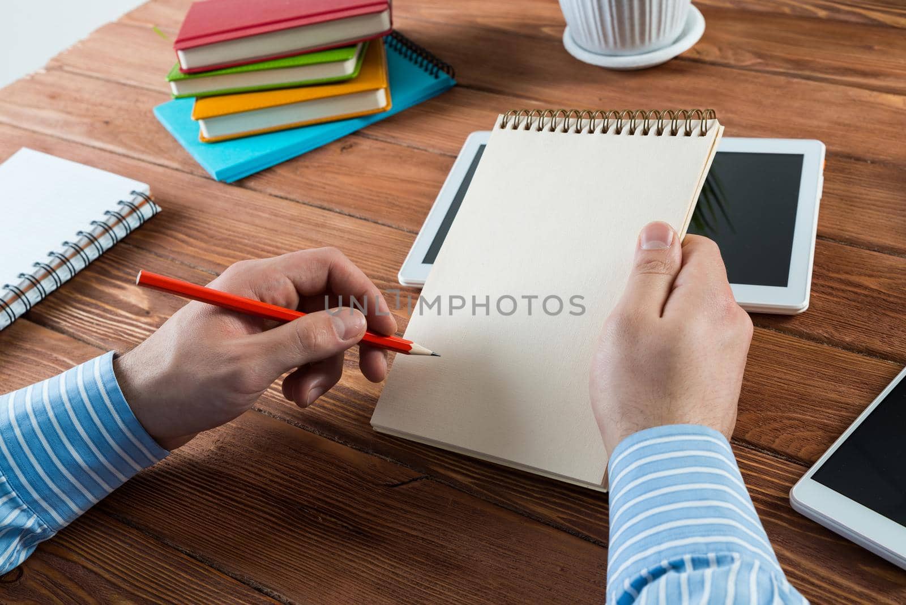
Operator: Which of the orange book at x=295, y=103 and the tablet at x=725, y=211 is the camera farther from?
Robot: The orange book
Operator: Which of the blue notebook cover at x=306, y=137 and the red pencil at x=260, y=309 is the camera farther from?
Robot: The blue notebook cover
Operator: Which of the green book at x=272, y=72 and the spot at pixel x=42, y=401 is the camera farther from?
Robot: The green book at x=272, y=72
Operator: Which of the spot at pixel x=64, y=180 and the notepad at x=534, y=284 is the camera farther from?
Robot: The spot at pixel x=64, y=180
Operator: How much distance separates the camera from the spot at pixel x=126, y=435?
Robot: Approximately 55.0 cm
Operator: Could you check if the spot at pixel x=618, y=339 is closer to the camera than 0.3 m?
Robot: No
